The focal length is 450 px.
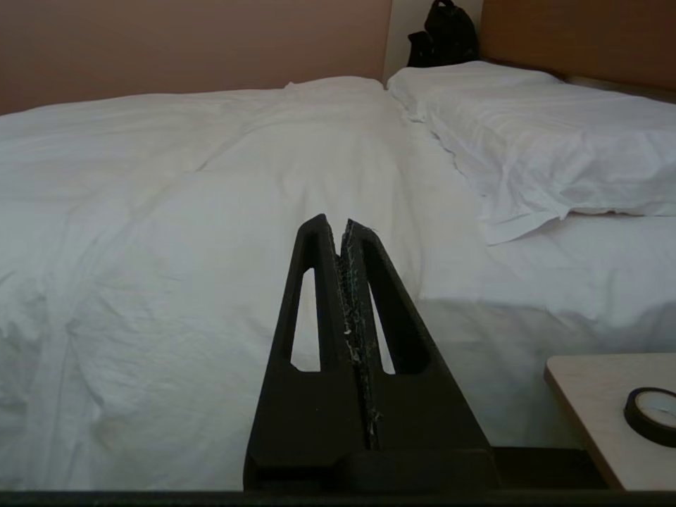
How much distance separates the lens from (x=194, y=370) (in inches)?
18.54

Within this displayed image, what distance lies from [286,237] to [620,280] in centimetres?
39.7

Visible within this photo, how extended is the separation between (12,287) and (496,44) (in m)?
1.831

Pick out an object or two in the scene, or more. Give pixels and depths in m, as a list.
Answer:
- low wooden table (596,399): 0.462 m

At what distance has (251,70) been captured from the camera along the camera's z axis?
2.638m

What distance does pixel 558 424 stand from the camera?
0.605m

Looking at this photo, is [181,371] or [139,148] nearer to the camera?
[181,371]

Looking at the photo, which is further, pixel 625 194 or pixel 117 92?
pixel 117 92

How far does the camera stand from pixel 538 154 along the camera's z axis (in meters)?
0.640

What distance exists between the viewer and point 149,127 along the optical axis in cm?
126.0

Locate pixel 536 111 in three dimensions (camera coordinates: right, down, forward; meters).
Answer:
(0.366, -0.263, 0.870)

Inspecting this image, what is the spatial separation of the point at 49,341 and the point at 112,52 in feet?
8.371

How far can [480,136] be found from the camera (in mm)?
840

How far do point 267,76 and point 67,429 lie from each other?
2.478 metres

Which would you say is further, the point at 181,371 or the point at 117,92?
the point at 117,92

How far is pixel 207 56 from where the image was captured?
2.586m

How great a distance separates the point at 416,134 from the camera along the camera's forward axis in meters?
1.176

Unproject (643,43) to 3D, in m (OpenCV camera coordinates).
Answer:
(0.624, -0.431, 0.975)
